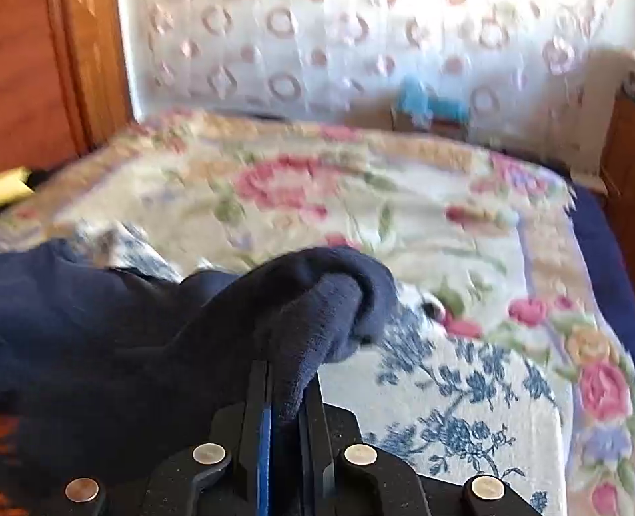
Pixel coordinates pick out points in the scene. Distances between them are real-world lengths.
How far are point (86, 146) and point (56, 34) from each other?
405mm

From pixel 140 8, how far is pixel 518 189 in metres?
1.883

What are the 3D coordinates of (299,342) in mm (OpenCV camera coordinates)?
(-5, 23, 116)

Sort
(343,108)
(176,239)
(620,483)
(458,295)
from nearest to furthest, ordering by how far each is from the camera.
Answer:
(620,483) → (458,295) → (176,239) → (343,108)

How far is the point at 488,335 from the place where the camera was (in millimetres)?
595

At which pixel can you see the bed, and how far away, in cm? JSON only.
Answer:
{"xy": [452, 242], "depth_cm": 79.7}

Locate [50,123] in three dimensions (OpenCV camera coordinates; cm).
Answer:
(-78.1, -41.2, 102.4)

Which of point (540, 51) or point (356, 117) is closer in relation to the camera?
point (540, 51)

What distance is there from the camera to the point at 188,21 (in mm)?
1708

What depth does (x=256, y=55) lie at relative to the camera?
5.722 ft

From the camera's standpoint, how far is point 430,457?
0.579 feet

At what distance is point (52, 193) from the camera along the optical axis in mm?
897

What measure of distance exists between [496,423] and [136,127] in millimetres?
1370

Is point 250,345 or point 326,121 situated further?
point 326,121

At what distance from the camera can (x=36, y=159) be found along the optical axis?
1.000 metres

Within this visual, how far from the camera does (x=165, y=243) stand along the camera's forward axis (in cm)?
77.2

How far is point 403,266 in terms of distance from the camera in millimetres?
726

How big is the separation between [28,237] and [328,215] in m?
0.638
